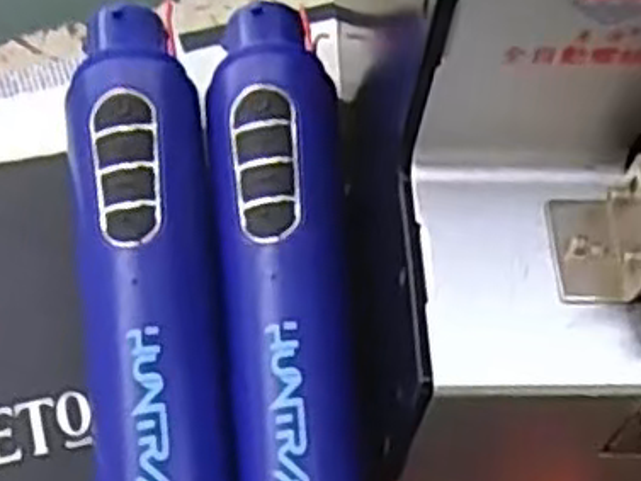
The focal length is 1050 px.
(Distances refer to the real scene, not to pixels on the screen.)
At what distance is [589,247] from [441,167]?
0.037 m

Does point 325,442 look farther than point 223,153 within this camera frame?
No

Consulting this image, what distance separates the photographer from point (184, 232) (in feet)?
0.945

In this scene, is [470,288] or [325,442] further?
[325,442]

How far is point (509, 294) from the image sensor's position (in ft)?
0.739

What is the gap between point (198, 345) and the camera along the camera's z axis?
0.270 metres

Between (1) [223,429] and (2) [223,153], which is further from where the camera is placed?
(2) [223,153]

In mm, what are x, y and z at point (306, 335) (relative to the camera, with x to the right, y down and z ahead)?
(-3, 24, 267)

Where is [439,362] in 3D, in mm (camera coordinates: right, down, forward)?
(24, 25, 214)

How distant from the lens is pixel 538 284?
22.7 cm

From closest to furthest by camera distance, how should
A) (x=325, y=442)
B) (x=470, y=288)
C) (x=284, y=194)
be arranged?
(x=470, y=288), (x=325, y=442), (x=284, y=194)

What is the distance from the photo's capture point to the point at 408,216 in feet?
0.758

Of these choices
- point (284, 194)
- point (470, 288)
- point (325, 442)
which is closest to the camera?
point (470, 288)

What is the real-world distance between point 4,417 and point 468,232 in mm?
139

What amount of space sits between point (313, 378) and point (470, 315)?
0.055m

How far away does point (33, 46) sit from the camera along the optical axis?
1.198 feet

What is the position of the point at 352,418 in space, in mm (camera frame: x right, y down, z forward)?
(8, 44, 261)

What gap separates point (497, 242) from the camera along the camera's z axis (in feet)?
0.759

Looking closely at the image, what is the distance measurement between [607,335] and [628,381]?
1.1cm

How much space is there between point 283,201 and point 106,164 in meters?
0.051

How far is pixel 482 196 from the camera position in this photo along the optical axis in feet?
0.775

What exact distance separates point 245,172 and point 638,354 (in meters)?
0.122

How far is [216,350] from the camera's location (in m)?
0.273
